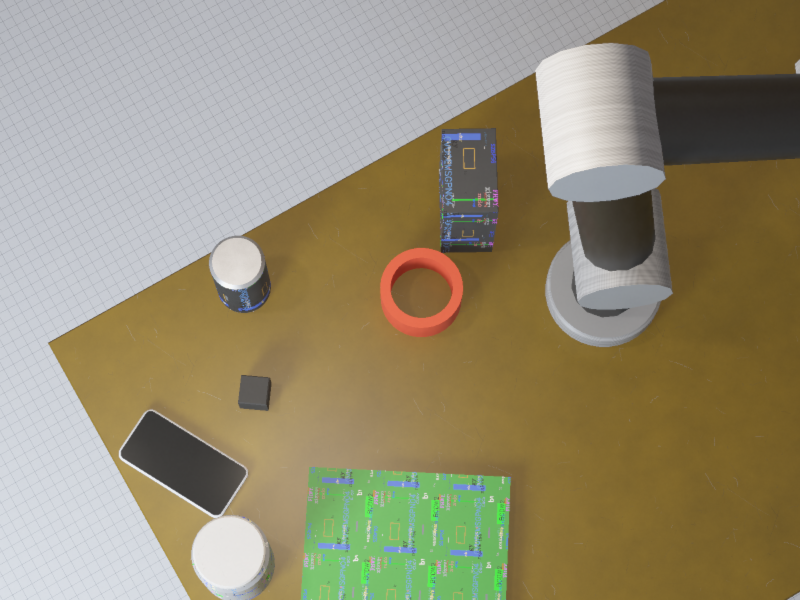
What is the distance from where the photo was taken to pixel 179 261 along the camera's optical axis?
3164mm

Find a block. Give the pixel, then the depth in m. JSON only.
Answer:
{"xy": [254, 392], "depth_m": 2.387}

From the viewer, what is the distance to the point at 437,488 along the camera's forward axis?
7.808 ft

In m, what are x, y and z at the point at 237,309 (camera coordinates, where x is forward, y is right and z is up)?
(2.429, -0.199, -0.012)

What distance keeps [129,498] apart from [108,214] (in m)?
0.462

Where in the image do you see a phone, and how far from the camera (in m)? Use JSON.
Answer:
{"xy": [183, 463], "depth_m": 2.392}

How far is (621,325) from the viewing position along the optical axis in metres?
2.408

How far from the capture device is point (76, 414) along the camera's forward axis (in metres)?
3.102

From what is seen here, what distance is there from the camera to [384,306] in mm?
2406

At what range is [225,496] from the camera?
2382mm

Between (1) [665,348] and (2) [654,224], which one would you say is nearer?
(2) [654,224]

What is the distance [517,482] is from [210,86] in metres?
1.113

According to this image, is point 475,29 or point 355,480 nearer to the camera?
point 355,480

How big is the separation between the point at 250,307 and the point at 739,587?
2.223 ft

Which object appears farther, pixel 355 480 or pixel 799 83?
pixel 355 480

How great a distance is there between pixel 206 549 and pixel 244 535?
0.046m

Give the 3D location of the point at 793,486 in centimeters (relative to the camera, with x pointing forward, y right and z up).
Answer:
(239.4, 47.5, -22.5)

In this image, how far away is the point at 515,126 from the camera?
250.9 centimetres

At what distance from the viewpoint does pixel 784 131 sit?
1.900 meters
